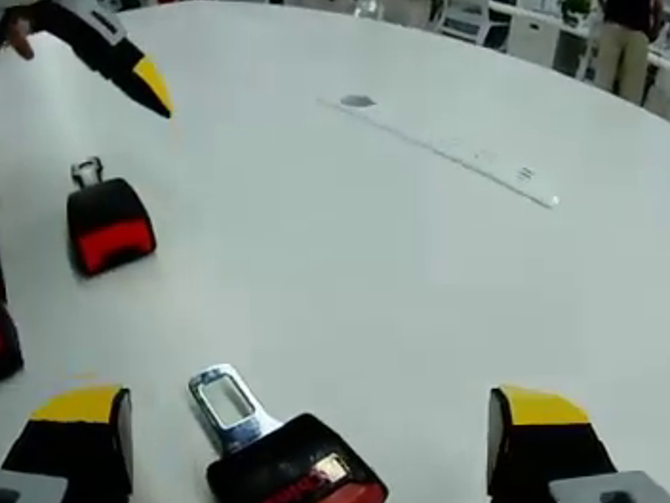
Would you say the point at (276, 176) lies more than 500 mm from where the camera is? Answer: No.
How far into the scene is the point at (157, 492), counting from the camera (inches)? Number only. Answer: 4.9
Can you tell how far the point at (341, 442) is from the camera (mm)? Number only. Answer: 128
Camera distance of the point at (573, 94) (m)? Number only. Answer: 0.642
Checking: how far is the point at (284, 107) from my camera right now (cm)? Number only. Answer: 43.1
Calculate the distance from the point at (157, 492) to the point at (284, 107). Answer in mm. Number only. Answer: 400
